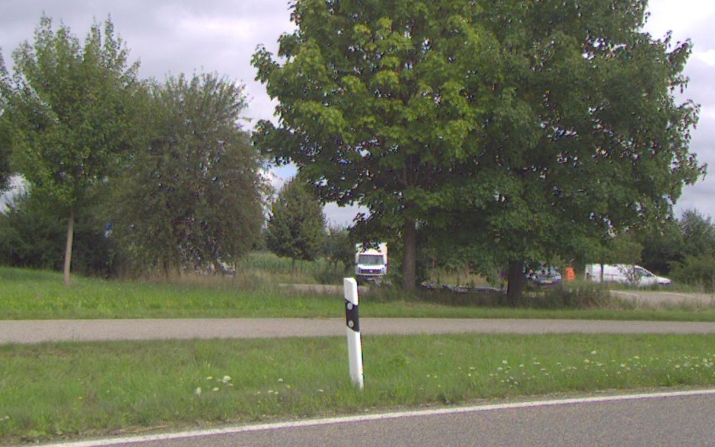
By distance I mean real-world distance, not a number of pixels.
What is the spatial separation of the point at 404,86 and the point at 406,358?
11152 millimetres

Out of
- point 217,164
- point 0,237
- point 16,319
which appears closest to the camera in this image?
point 16,319

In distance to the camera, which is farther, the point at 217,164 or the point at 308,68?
the point at 217,164

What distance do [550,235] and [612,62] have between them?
370cm

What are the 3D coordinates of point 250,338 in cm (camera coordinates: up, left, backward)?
(-140, 137, -972)

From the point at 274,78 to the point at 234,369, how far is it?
10709 mm

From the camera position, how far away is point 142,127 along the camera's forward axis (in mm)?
21436

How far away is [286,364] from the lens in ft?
27.0

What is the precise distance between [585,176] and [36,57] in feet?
45.8

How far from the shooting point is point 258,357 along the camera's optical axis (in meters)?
9.07

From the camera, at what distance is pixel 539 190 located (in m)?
19.8

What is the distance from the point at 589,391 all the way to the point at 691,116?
11743 millimetres

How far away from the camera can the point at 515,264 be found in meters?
20.5

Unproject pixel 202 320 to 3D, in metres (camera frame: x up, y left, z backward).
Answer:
(-1.39, 2.31, -11.25)

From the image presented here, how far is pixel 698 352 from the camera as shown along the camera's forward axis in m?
10.6

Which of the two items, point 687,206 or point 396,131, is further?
point 687,206

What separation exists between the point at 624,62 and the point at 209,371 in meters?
12.6

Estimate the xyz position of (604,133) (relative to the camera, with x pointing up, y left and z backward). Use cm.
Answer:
(199, -558, -1893)

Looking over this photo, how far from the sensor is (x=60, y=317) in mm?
10569

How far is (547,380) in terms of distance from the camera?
7761mm

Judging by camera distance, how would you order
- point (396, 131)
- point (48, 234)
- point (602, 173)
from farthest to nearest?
point (48, 234) > point (602, 173) > point (396, 131)

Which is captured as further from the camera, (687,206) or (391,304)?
(687,206)

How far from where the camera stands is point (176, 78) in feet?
98.5
